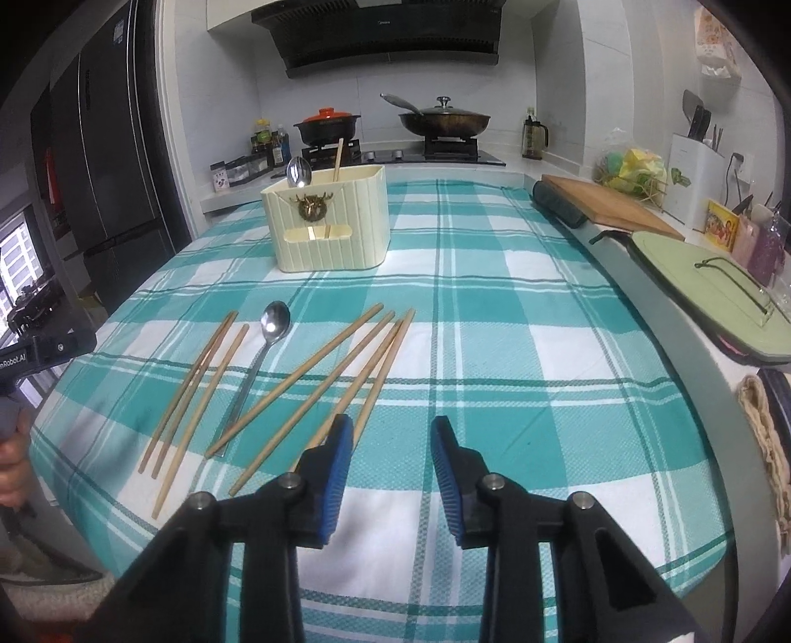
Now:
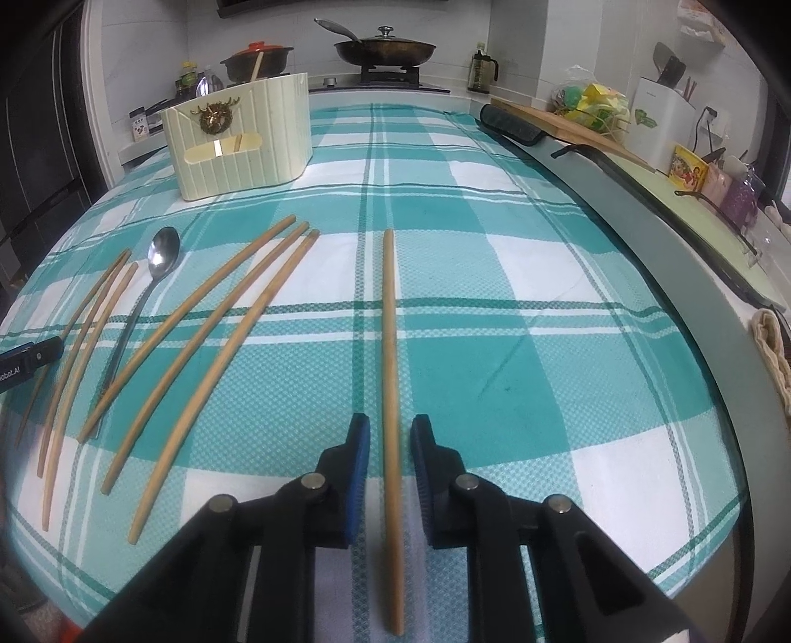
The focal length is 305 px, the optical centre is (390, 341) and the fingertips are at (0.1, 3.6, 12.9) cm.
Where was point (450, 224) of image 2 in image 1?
[501, 316]
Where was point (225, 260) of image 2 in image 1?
[331, 337]
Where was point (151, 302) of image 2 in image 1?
[268, 361]
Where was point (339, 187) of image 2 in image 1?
[416, 277]
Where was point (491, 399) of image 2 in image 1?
[515, 450]
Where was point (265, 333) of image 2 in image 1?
[366, 397]
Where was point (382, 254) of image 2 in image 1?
[450, 342]
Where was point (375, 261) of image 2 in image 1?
[445, 348]
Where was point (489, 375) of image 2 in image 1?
[517, 434]
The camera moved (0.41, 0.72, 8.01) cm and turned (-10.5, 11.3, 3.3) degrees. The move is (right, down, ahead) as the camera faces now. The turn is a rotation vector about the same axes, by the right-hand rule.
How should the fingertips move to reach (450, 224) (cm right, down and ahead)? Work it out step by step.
Same point in image 1: (501, 316)
Lens distortion: too large to triangulate
Depth: about 23.3 cm
Right of the camera: about 4.9 cm
Down from the camera: about -9.6 cm
From the fingertips = (right, down, depth) - fingertips = (4.9, -9.6, 23.3) - (0.1, 3.6, 12.9) = (4.8, -13.2, 10.4) cm
Between the fingers? no
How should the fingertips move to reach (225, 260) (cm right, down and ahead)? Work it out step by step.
Same point in image 1: (331, 337)
Lens distortion: too large to triangulate
Depth: about 20.0 cm
Right of the camera: about -12.4 cm
Down from the camera: about -6.1 cm
From the fingertips = (right, down, depth) - fingertips = (-12.4, -6.1, 20.0) - (0.1, 3.6, 12.9) = (-12.5, -9.7, 7.1) cm
Between the fingers? no
